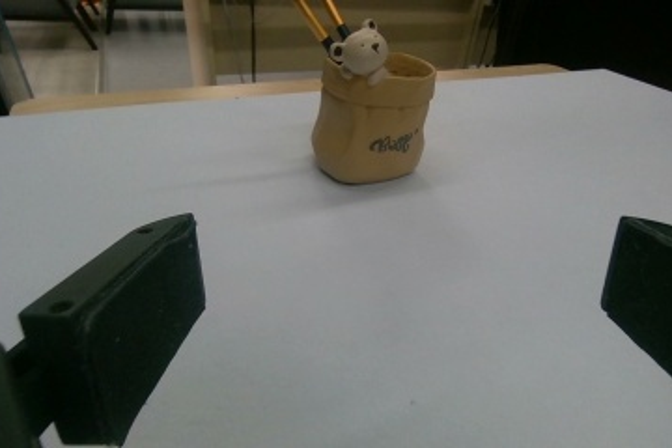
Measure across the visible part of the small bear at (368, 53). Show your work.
True span ≈ 3.2 cm
Edge pixels: (342, 73), (386, 41)
Apparent span = sqrt((386 - 342)^2 + (73 - 41)^2) = 54 px
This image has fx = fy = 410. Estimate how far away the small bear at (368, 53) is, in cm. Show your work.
Depth = focal length * true span / apparent span = 410 * 3.2 / 54 = 24.3 cm
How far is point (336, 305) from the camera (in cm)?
20.0
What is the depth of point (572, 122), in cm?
44.5
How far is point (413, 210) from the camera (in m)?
0.274
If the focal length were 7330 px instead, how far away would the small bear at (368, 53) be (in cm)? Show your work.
Depth = focal length * true span / apparent span = 7330 * 3.2 / 54 = 434.4 cm
